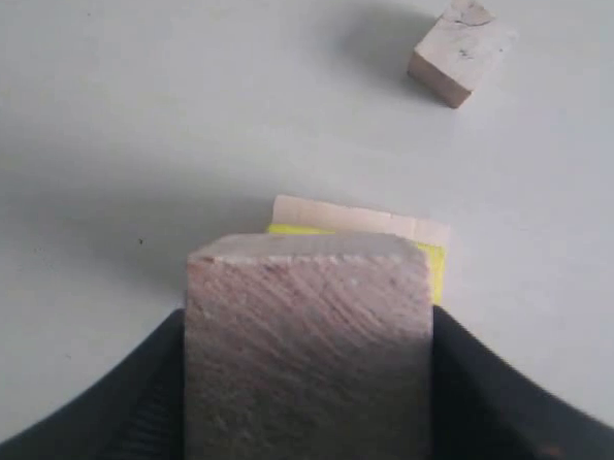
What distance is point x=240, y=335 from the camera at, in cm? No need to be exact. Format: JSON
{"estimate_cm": 9}
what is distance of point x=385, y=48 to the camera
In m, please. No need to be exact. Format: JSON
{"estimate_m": 0.31}
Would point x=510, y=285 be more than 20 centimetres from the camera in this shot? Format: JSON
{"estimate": true}
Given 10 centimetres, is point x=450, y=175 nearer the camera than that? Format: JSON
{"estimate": false}
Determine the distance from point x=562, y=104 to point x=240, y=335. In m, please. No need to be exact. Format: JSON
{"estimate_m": 0.28}
